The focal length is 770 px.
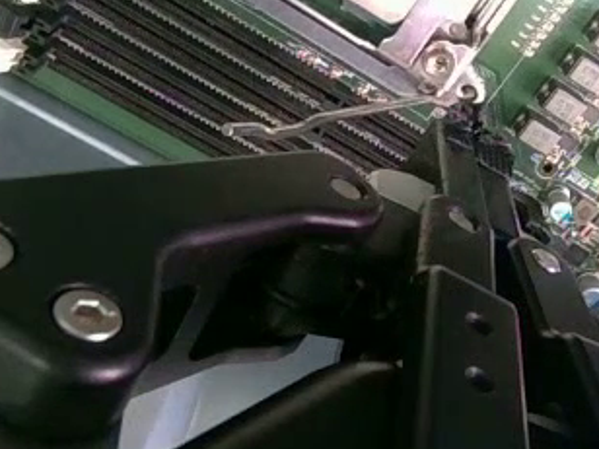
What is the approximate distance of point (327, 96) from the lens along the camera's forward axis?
0.671 ft

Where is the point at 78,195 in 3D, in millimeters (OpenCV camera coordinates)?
(-24, -3, 88)

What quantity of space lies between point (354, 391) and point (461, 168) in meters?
0.065

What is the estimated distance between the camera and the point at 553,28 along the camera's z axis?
7.45 inches

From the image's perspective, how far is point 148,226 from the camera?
0.289 ft

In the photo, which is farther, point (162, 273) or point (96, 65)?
point (96, 65)

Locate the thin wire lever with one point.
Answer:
[351,113]

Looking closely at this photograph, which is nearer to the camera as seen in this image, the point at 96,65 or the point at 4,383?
the point at 4,383

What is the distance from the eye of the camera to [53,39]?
0.204m

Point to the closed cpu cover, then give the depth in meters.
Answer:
(446, 26), 0.190 meters

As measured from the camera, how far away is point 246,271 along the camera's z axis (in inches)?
4.24

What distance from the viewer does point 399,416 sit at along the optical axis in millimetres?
79

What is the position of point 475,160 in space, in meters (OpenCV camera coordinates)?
(0.034, -0.012, 0.144)

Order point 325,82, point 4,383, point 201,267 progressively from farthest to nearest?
point 325,82 → point 201,267 → point 4,383

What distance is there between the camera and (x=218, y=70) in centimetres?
20.6

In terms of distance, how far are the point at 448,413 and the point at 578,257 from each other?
0.163 meters

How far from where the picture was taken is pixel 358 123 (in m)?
0.208

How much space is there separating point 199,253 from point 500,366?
0.121ft

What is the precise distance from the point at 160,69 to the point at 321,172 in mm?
107
